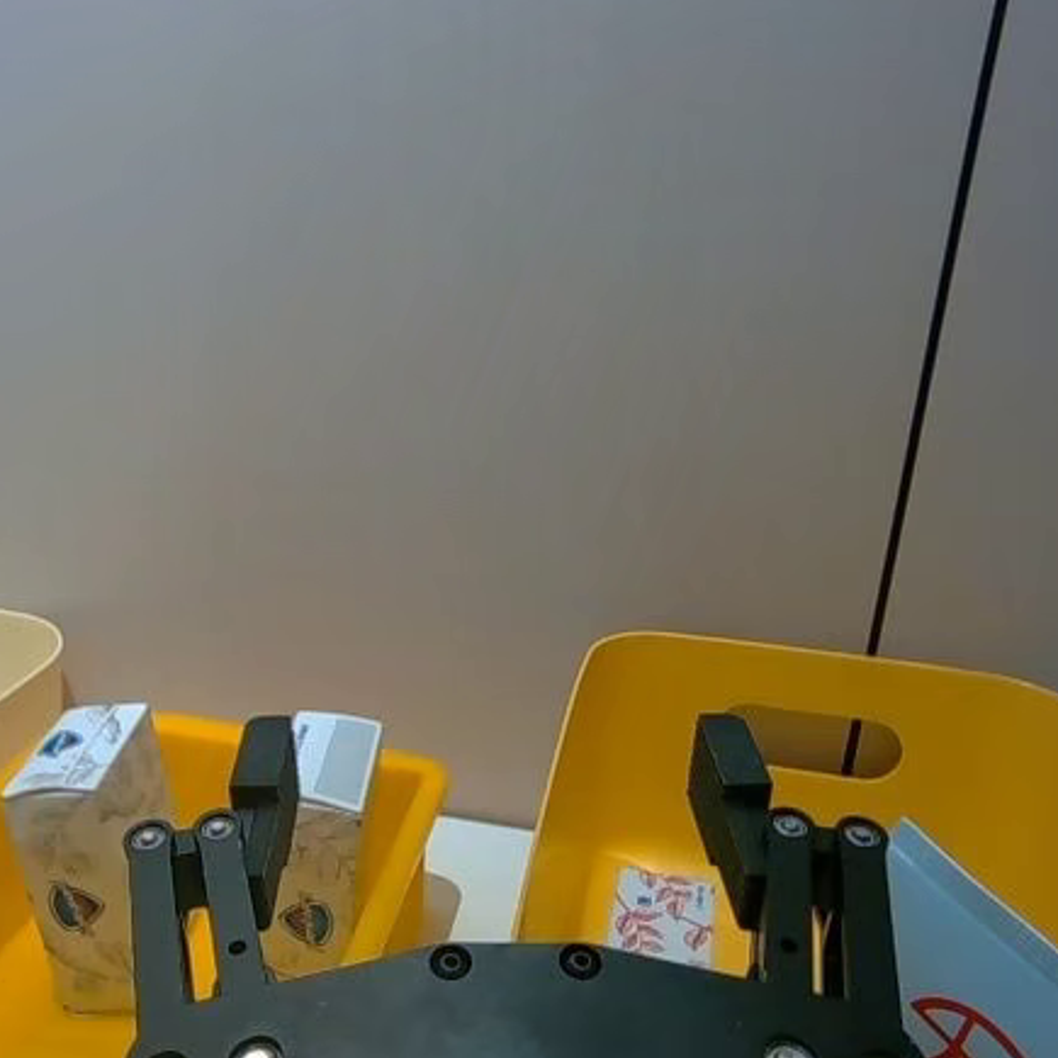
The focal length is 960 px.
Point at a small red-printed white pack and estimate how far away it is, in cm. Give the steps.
Pixel: (657, 915)
Edge pixels: (614, 908), (713, 924)
Apparent span = sqrt((713 - 614)^2 + (924 - 908)^2) = 100 px
True span: about 4.4 cm
Distance = focal length * true span / apparent span = 960 * 4.4 / 100 = 42.2 cm
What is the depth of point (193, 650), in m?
0.501
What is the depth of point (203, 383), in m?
0.448
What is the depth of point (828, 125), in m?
0.356
